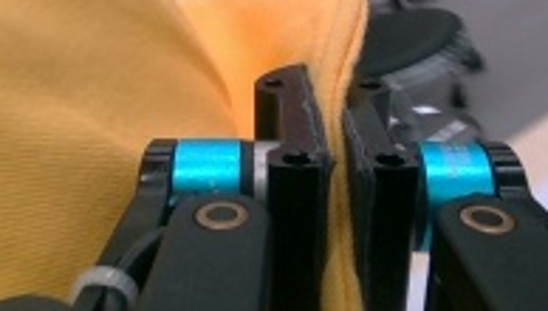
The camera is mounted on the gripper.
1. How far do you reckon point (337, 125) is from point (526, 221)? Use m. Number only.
0.035
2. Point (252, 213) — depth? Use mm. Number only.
73
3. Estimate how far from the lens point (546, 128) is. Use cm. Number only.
46.2
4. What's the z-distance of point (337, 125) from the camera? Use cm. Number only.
9.8
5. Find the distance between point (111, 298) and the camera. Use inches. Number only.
2.5
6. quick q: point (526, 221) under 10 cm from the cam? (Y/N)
Y
